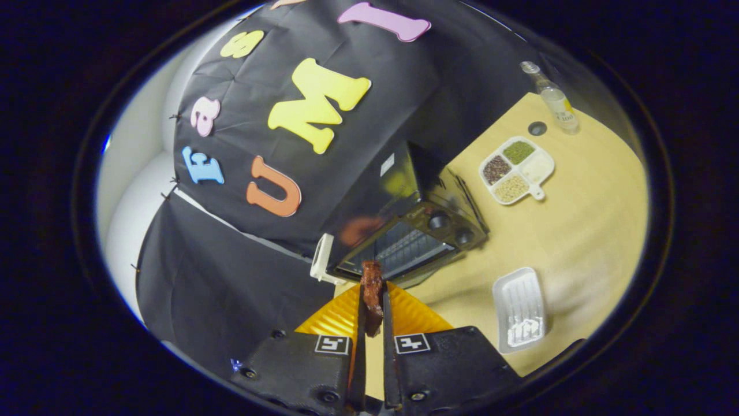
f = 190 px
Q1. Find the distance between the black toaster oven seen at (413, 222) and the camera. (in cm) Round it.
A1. 26 cm

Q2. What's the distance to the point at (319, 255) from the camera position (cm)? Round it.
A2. 69 cm

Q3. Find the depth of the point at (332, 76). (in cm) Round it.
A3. 44 cm

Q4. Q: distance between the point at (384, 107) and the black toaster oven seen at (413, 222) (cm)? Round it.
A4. 47 cm

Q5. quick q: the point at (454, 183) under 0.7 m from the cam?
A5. yes

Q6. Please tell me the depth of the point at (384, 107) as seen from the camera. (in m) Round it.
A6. 0.51 m

